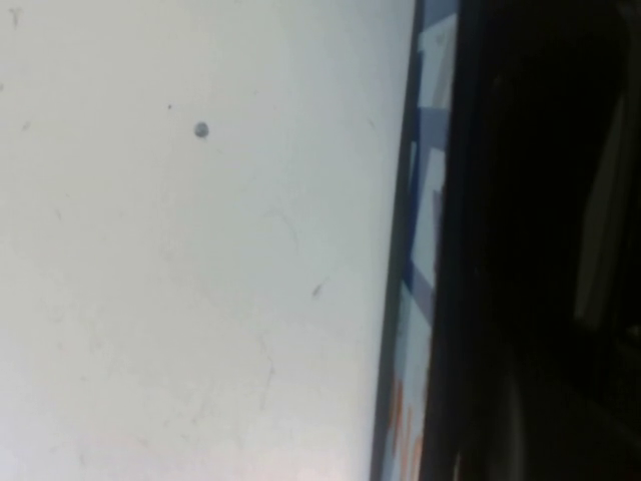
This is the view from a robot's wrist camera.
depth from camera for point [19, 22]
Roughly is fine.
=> about 13 cm
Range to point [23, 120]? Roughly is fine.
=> about 14 cm
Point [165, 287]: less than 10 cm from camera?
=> no
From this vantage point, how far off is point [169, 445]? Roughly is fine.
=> about 15 cm
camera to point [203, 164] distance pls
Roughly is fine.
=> about 14 cm
